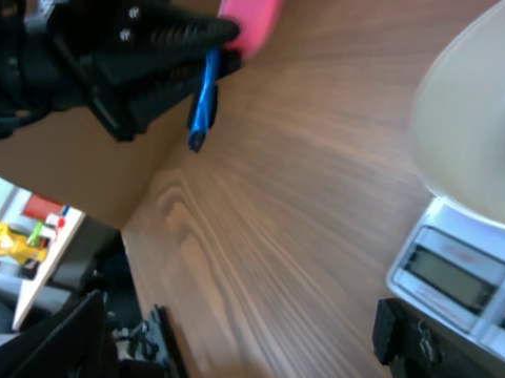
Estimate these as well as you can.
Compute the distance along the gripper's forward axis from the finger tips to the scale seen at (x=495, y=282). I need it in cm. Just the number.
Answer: 11
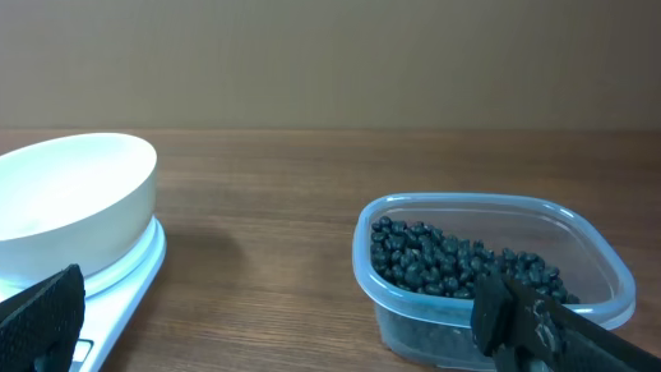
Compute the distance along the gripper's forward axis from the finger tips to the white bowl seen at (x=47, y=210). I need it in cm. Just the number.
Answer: 25
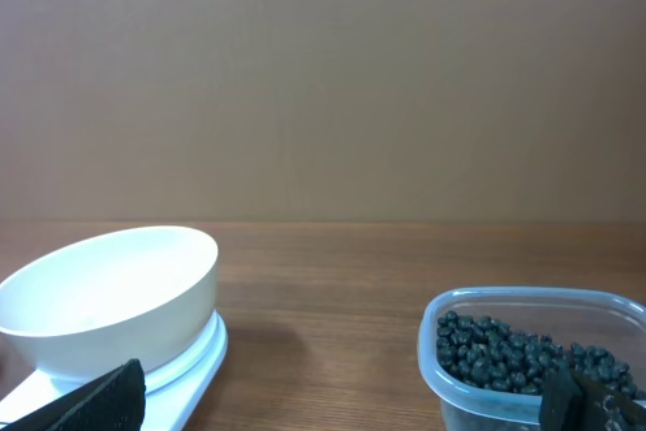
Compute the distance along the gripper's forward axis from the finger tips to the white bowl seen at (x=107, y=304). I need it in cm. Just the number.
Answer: 25
